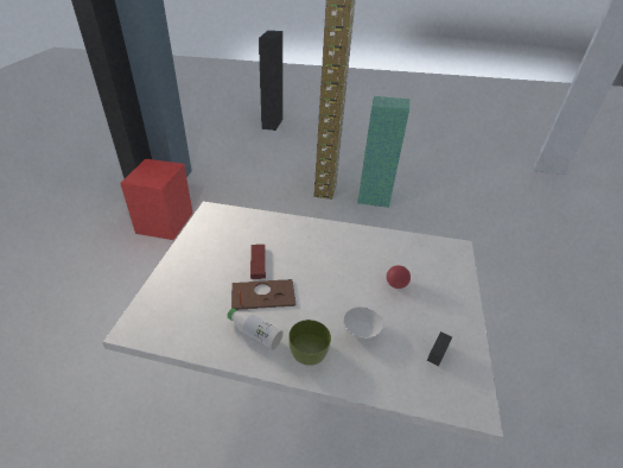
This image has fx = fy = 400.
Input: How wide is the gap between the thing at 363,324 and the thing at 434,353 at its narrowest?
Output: 12.0 centimetres
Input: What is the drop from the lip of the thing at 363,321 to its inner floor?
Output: 3.0 centimetres
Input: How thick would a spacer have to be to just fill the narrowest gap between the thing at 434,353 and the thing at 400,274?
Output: 16.8 centimetres
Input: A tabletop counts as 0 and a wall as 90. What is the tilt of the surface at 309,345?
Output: 0 deg
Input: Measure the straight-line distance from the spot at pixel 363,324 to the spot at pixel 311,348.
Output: 15.9 centimetres
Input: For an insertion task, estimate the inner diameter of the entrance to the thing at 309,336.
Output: 9.9 centimetres
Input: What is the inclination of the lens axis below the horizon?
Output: 39 deg
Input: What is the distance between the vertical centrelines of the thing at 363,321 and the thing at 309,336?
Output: 15.2 centimetres
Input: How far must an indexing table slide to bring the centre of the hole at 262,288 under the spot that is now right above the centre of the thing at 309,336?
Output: 23.4 centimetres
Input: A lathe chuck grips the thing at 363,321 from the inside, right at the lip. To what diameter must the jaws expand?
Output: 9.6 centimetres
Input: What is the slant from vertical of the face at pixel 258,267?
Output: 89 deg
